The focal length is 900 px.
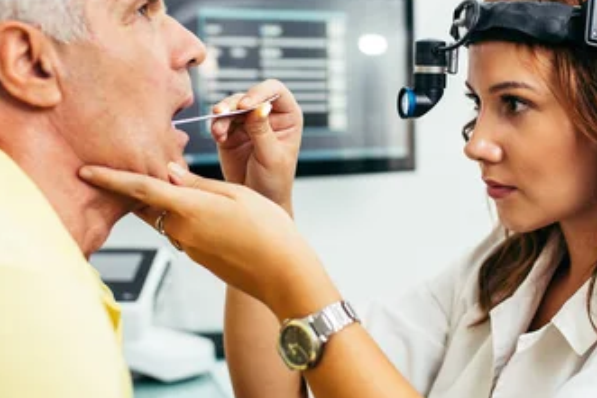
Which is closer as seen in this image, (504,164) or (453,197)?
(504,164)

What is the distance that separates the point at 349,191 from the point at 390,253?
7.5 inches

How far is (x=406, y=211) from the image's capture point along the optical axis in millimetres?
2203

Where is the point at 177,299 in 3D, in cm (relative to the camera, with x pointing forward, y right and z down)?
(209, -28, 23)

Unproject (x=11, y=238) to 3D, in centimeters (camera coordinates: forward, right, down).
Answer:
(79, -25, 3)

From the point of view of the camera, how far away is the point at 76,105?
984 millimetres

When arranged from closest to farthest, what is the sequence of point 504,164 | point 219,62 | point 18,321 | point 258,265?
point 18,321, point 258,265, point 504,164, point 219,62

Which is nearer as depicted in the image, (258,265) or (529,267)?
(258,265)

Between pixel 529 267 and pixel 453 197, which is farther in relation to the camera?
pixel 453 197

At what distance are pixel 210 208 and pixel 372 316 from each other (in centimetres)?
54

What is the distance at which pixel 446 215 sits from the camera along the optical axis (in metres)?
2.24

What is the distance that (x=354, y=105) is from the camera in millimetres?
1989

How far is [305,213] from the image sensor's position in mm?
2126

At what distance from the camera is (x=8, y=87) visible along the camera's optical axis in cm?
94

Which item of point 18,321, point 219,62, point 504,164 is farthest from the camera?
point 219,62

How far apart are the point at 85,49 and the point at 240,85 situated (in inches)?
37.4

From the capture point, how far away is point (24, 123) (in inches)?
38.2

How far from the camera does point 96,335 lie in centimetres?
76

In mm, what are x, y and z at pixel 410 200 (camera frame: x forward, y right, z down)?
(2203, 275, 4)

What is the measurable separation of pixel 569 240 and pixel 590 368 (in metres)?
0.32

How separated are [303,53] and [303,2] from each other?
0.35ft

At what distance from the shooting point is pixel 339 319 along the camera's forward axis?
0.94 meters

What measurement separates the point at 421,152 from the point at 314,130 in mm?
351
